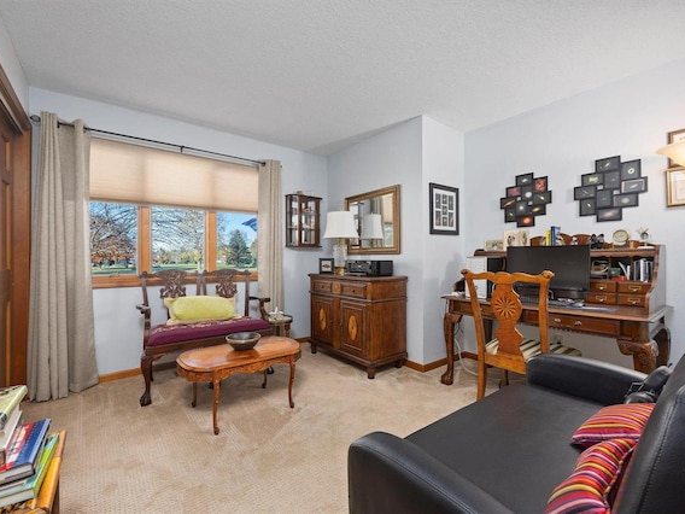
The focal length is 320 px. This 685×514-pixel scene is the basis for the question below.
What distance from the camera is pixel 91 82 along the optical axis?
253 centimetres

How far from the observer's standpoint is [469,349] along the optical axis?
11.9 ft

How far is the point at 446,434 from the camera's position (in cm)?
124

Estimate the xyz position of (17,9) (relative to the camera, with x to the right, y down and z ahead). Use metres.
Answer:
(-1.91, -1.46, 1.78)

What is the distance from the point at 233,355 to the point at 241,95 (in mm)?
2218

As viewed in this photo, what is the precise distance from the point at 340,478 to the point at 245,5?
2.68 m

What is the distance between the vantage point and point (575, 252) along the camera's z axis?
8.57 feet

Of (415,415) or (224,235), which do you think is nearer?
(415,415)

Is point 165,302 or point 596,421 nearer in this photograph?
point 596,421

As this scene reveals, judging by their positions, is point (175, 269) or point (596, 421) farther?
point (175, 269)

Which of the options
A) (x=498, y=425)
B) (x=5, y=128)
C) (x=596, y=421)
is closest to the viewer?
(x=596, y=421)

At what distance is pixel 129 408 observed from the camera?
237 centimetres

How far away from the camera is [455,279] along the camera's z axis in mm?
3666

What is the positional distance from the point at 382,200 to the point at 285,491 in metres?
2.91

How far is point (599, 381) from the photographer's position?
4.85 ft

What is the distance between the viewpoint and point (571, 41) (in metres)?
2.18

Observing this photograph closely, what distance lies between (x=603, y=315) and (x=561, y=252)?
748mm

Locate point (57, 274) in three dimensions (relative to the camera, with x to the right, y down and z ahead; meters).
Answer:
(-2.37, 0.14, 2.52)

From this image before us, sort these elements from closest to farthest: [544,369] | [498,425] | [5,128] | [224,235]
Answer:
[498,425], [544,369], [5,128], [224,235]

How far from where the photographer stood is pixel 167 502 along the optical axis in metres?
1.46

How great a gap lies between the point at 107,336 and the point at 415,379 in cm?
296

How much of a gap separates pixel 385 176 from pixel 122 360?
3.33 m

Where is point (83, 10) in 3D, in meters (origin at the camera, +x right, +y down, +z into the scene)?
(-1.52, -1.45, 1.79)
